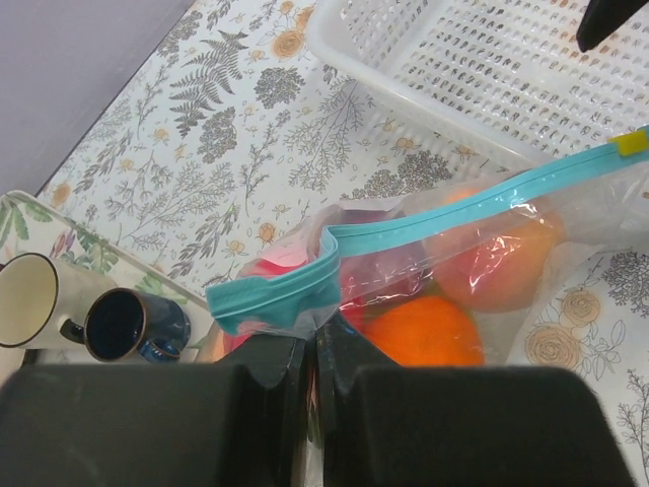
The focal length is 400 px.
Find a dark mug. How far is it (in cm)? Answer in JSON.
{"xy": [129, 322], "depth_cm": 37.0}
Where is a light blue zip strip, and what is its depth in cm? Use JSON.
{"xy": [274, 301], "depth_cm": 11.0}
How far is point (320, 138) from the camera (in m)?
0.427
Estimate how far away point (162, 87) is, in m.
0.519
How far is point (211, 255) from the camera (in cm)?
42.8
